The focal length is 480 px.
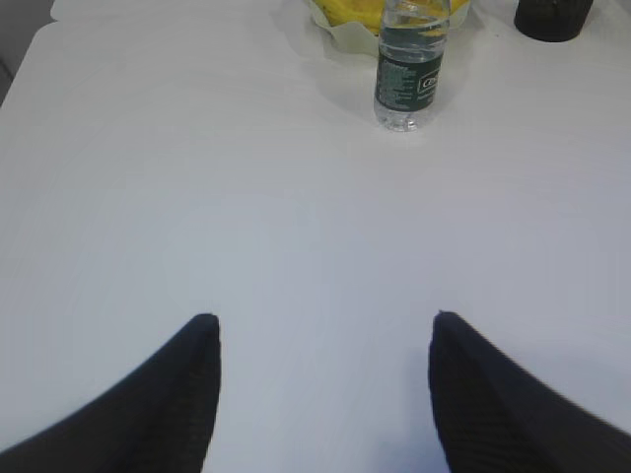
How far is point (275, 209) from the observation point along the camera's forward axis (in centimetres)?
43.3

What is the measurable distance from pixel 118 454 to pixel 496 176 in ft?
1.427

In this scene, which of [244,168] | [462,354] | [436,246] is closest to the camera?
[462,354]

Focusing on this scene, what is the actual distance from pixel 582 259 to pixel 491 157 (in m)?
0.126

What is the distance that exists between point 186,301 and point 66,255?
117 millimetres

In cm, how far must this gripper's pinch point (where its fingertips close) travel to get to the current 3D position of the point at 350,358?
23.7

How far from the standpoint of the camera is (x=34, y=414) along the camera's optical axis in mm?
329

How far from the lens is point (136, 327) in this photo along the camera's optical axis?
36.7cm

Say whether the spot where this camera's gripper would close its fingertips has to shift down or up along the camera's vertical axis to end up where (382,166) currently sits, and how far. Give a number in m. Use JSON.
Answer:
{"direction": "up", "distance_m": 0.084}

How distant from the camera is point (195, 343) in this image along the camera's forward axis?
0.326ft

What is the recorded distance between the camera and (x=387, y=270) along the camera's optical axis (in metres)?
0.391

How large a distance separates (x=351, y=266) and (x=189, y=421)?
30.3 centimetres

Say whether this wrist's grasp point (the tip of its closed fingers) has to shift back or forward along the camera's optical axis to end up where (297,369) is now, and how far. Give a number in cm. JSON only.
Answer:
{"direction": "forward", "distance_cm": 22.2}

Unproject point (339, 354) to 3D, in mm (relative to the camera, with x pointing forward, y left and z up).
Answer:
(349, -17, -96)

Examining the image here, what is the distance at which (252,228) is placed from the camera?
422 mm

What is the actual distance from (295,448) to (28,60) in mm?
545

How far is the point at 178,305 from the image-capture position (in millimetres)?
377

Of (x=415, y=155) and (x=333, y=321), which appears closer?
(x=333, y=321)

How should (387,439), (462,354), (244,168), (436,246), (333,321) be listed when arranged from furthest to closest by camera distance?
(244,168) → (436,246) → (333,321) → (387,439) → (462,354)

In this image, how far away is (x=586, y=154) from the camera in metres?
0.461

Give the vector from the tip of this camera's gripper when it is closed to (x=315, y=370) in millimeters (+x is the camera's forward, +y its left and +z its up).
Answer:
(222, 3, -74)

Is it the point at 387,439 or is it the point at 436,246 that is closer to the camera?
the point at 387,439

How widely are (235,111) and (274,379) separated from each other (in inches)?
11.56

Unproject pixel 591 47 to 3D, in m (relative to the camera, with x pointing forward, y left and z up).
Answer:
(0.565, -0.318, 0.199)

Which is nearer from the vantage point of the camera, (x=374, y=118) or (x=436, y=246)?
(x=436, y=246)

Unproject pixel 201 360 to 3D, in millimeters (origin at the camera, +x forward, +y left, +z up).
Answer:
(101, 24, -29)

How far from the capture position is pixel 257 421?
32.2cm
